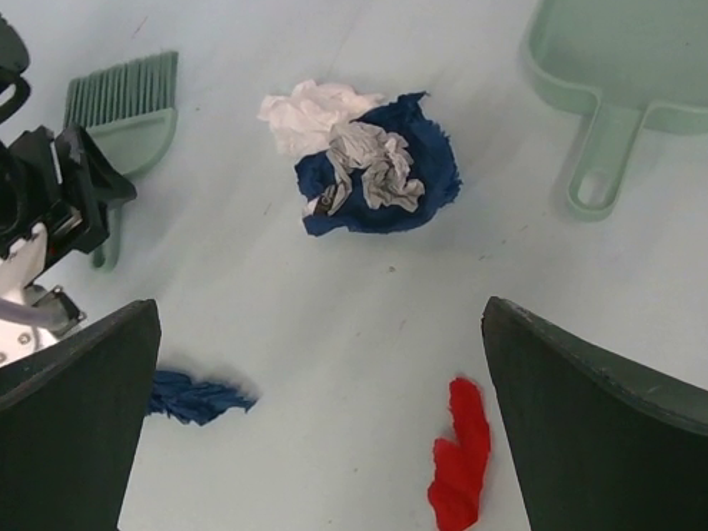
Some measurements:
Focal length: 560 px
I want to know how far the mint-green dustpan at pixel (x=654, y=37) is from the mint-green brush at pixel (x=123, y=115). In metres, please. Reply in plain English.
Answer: ~0.40 metres
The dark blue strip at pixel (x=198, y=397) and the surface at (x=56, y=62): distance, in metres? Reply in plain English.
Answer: Around 0.37 metres.
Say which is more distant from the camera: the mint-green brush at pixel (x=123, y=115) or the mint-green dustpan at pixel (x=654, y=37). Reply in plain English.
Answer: The mint-green brush is farther.
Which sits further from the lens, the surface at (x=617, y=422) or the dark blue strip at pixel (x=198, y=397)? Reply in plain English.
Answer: Looks like the dark blue strip at pixel (x=198, y=397).
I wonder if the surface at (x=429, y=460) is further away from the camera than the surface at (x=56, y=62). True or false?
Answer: false
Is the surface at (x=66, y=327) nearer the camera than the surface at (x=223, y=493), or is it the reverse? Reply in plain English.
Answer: the surface at (x=66, y=327)
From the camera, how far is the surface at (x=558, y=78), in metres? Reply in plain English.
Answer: 0.36 metres, roughly.
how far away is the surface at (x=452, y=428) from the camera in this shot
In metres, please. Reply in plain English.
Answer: Looks like 0.33 metres.
